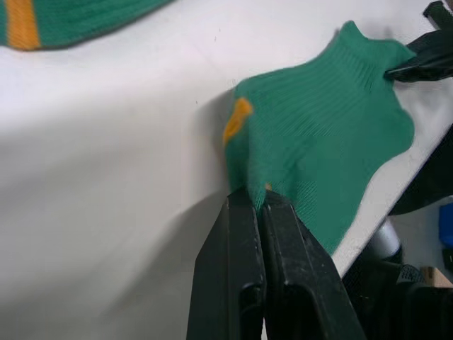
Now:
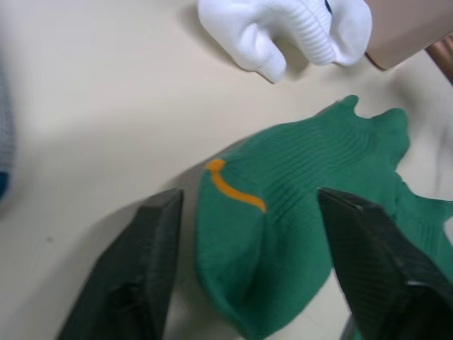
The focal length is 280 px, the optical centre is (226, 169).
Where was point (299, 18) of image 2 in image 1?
out of view
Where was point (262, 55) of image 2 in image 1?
out of view
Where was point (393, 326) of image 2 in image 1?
on the gripper
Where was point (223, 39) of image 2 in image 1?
out of view
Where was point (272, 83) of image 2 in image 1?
out of view
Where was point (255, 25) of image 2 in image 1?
out of view
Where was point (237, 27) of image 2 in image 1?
out of view
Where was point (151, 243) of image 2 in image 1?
on the gripper
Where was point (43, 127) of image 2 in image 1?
out of view
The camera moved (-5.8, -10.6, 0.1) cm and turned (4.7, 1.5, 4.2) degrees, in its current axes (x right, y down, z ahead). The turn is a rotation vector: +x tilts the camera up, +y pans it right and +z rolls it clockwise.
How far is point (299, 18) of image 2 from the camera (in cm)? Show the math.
In image 1: out of view, so can't triangulate
Estimated depth ≈ 16.4 cm
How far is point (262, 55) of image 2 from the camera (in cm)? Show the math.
In image 1: out of view, so can't triangulate
Estimated depth ≈ 17.2 cm
